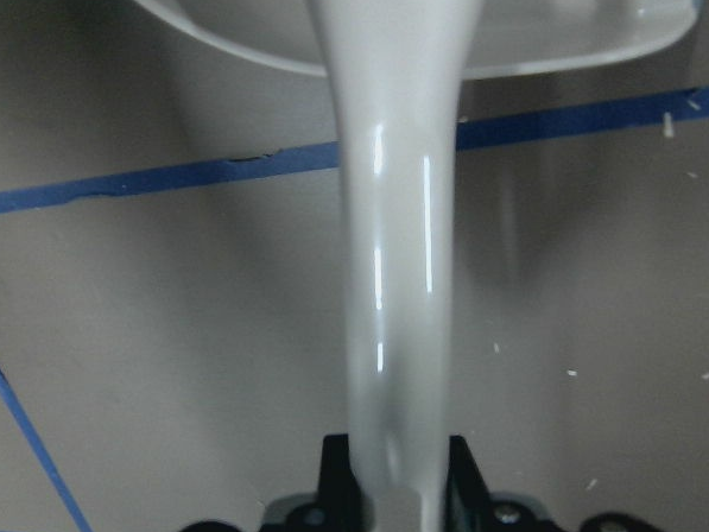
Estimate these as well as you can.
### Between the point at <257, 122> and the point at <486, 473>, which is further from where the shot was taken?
The point at <486, 473>.

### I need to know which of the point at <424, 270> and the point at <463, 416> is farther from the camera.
The point at <463, 416>.

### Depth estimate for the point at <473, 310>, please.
22.6 centimeters.

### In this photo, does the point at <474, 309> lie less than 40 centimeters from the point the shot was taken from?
Yep.

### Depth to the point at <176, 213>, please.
23.5 centimeters.

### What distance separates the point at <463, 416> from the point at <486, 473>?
3.6 centimeters.

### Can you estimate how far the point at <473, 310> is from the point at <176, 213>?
13.1 centimeters.

